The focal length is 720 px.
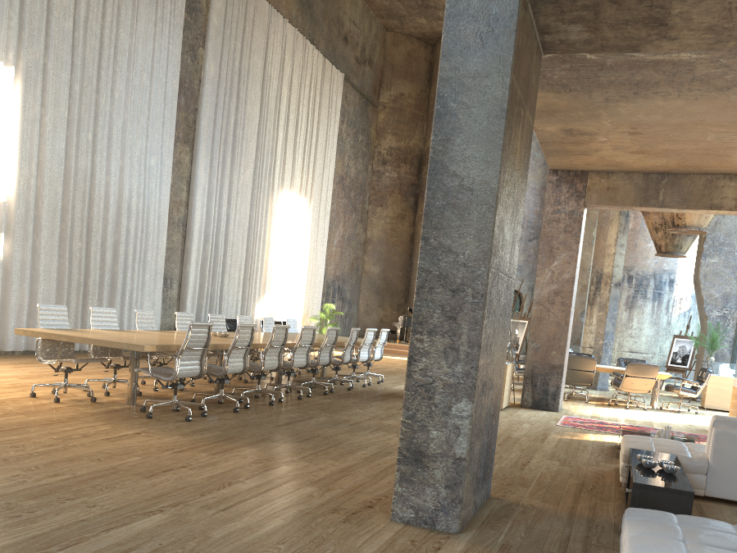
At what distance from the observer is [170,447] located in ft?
19.3

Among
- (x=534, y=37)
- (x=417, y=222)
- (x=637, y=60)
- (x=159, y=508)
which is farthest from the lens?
(x=417, y=222)

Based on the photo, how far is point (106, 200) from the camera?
13.6 m

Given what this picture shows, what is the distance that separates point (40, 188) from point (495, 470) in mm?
9251

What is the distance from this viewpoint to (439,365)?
14.4ft

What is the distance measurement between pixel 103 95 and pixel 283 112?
7.19m

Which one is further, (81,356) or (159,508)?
(81,356)

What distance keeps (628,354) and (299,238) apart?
11.5 m

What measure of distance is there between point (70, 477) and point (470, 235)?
3050 millimetres

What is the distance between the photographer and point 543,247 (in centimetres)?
1181

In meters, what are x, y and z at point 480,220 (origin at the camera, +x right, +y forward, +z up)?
(0.67, 4.38, 0.33)

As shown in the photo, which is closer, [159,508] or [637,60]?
[159,508]

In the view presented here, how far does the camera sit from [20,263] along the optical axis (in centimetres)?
1172

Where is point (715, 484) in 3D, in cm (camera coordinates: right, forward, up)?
(291, 589, -174)

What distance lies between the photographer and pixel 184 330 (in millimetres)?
10430

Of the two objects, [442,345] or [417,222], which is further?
[417,222]

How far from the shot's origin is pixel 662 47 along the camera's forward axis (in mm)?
5111

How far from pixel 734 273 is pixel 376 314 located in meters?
13.5

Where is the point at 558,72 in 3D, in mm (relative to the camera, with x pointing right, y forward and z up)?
(1893, 7527, 2004)

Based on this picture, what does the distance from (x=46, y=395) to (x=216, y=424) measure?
7.33 ft

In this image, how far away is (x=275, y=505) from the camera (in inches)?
176

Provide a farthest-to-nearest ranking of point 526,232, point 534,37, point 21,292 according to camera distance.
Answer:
point 526,232, point 21,292, point 534,37

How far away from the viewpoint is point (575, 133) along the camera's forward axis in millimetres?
9637
